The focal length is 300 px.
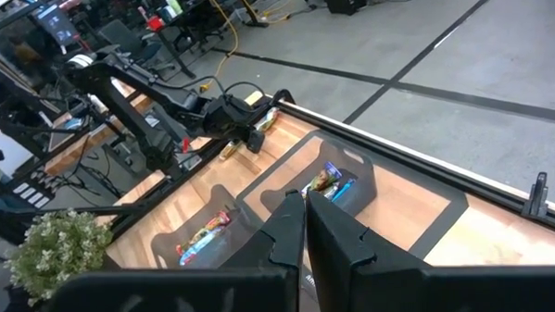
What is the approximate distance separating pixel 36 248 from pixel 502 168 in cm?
172.7

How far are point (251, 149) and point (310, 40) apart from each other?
3104 mm

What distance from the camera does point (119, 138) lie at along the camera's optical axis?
66.99 inches

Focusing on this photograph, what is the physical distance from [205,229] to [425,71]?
2099 mm

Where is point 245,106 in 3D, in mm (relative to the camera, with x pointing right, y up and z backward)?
(-77, 123, -746)

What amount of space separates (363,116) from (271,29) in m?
2.965

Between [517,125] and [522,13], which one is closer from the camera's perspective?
[517,125]

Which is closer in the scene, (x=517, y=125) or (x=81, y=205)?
(x=517, y=125)

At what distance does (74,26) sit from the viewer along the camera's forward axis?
3.509 m

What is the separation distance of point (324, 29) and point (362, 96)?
5.554ft

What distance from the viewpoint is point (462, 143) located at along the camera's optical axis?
1.587m

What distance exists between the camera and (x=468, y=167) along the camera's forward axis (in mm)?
1471

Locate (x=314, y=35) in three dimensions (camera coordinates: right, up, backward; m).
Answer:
(0.446, 1.447, -3.621)

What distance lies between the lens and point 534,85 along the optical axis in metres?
1.657

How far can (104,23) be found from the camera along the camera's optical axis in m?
4.210

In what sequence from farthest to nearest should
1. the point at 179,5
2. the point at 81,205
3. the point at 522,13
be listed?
the point at 179,5, the point at 522,13, the point at 81,205

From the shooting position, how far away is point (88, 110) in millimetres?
1521

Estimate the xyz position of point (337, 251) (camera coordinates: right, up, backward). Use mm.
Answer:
(14, -22, -70)

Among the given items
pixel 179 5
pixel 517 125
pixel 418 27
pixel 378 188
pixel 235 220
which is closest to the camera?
pixel 378 188

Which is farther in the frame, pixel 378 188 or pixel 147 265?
pixel 147 265

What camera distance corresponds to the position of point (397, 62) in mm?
2430

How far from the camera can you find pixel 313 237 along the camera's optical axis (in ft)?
0.299

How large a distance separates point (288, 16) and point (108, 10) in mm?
2564
